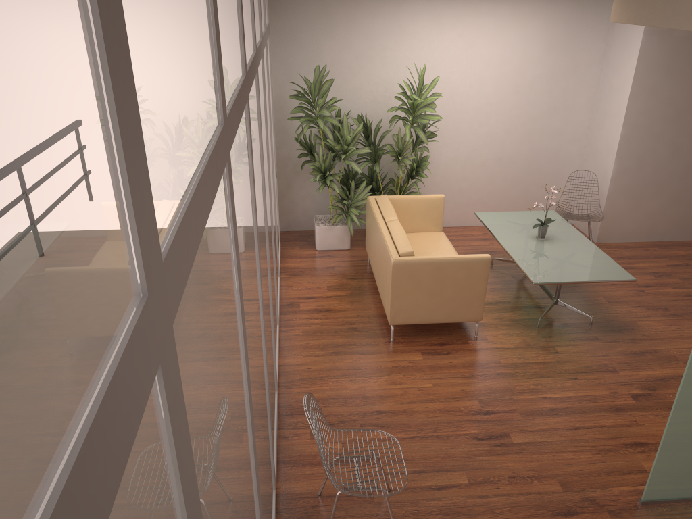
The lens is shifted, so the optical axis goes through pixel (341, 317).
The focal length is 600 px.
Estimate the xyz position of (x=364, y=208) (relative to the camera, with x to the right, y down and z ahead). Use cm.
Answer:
(30, -142, 777)

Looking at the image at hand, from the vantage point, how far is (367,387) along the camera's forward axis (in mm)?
4786

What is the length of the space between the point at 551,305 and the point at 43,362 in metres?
5.77

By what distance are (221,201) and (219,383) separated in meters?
0.49

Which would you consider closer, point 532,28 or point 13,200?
point 13,200

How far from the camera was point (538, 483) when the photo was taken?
152 inches

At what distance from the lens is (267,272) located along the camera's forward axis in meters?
3.82

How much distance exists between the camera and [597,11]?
686 cm

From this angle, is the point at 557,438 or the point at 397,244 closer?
the point at 557,438

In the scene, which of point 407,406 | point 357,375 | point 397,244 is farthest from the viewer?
point 397,244

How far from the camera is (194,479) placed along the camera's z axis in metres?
0.97

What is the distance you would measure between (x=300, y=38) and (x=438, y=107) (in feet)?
5.97

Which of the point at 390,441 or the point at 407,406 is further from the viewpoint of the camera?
the point at 407,406

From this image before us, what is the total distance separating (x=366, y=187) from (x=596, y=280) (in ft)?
9.24

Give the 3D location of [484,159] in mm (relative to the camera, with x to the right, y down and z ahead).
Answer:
(1824, -2006, 7592)

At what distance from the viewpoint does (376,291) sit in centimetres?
629

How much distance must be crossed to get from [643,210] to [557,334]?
289 cm

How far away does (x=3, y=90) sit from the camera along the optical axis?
391 millimetres

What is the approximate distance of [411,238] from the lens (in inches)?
256

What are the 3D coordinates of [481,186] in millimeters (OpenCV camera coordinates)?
(1820, -1707, 7757)

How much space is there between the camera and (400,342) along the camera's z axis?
540 centimetres

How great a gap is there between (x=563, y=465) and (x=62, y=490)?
405 centimetres

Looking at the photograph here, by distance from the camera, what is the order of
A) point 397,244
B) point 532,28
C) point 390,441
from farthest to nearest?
1. point 532,28
2. point 397,244
3. point 390,441
